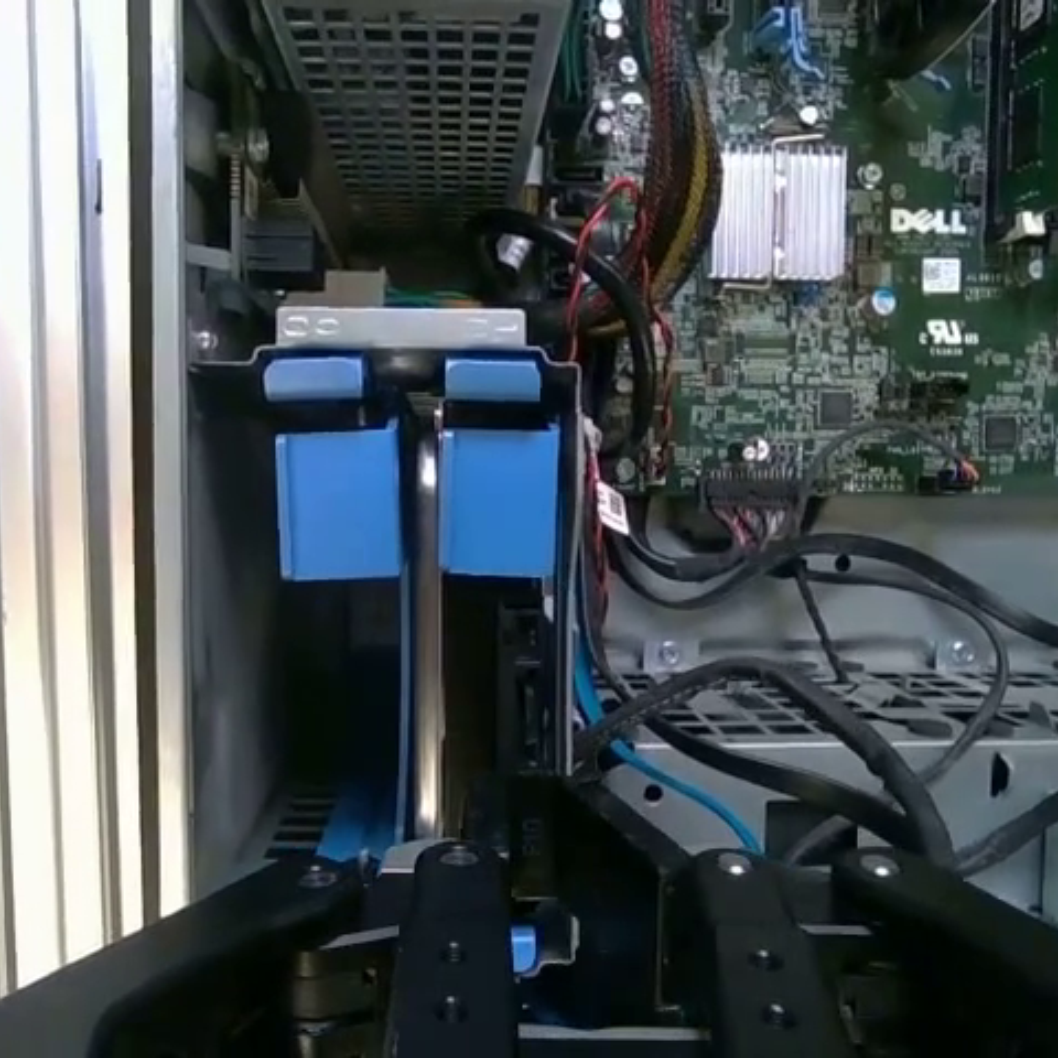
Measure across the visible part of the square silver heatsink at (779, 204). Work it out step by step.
Real size: about 4.3 cm
Endpoints: (779, 144), (779, 278)
Size in pixels = 278 - 144 = 134 px
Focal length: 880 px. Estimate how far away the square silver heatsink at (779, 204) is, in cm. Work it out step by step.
Depth = focal length * real size / size in pixels = 880 * 4.3 / 134 = 28.2 cm
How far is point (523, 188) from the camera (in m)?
0.236
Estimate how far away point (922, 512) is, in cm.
30.9
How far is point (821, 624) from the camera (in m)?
0.300
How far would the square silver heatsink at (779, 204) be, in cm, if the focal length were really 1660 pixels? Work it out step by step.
Depth = focal length * real size / size in pixels = 1660 * 4.3 / 134 = 53.3 cm
